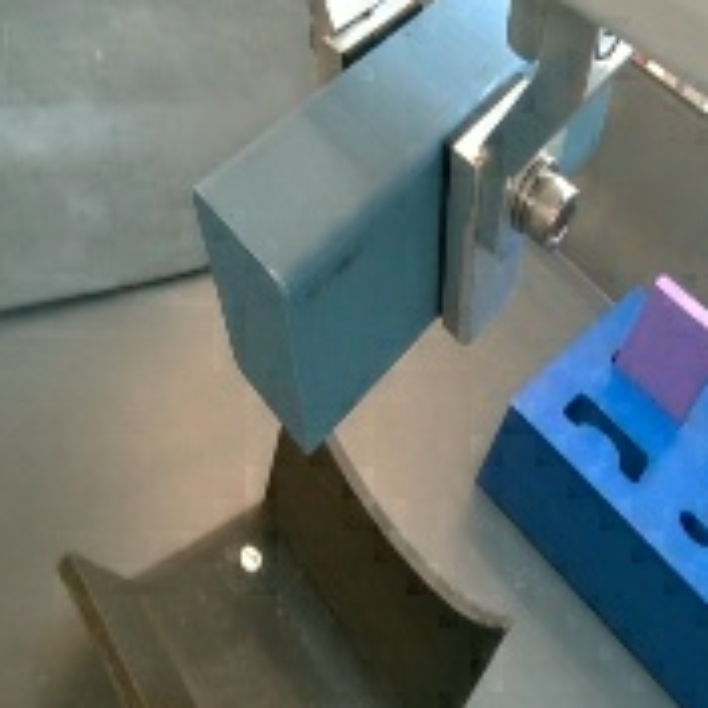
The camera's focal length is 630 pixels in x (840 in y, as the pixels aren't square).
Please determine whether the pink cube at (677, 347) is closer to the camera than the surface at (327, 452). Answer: nope
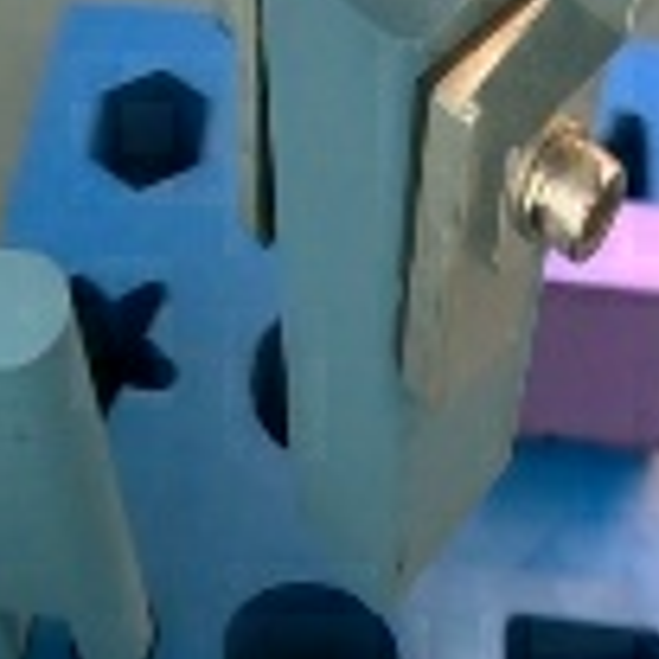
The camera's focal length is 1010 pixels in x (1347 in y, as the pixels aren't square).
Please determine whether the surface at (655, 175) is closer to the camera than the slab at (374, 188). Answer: nope
